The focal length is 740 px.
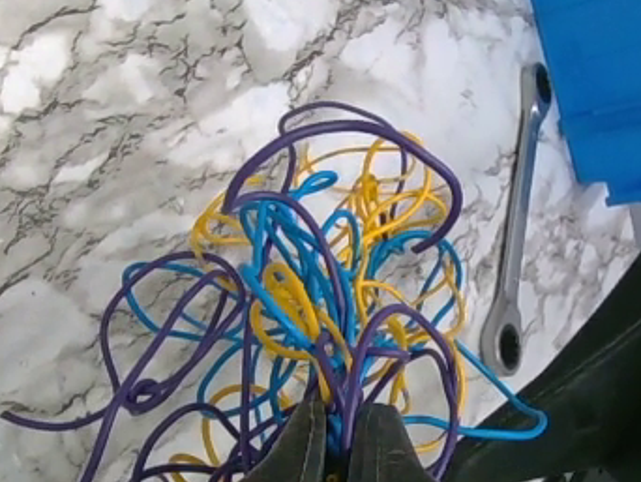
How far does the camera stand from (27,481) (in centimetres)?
22.0

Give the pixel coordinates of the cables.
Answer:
[313, 301]

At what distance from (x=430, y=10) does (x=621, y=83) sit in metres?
0.179

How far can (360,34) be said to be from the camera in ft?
1.249

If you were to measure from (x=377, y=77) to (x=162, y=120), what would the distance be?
0.474 feet

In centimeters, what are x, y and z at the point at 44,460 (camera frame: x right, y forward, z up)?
(-8.5, 22.5, -6.7)

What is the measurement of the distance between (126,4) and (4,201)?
3.46 inches

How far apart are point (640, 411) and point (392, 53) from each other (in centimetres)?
23.8

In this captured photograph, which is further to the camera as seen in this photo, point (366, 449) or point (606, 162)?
point (606, 162)

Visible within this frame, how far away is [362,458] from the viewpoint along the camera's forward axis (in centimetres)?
10.6

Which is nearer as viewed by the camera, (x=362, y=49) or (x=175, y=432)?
(x=175, y=432)

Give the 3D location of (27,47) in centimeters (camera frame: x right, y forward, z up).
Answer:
(-9.0, 24.4, 5.9)

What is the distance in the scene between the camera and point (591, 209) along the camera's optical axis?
60.3cm

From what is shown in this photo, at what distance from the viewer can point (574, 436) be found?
22.2cm

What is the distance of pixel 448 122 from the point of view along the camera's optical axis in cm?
43.7

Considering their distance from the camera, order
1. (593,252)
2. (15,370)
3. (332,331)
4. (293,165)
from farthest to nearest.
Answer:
1. (593,252)
2. (293,165)
3. (15,370)
4. (332,331)

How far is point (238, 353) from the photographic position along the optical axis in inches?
11.18

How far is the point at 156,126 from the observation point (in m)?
0.277
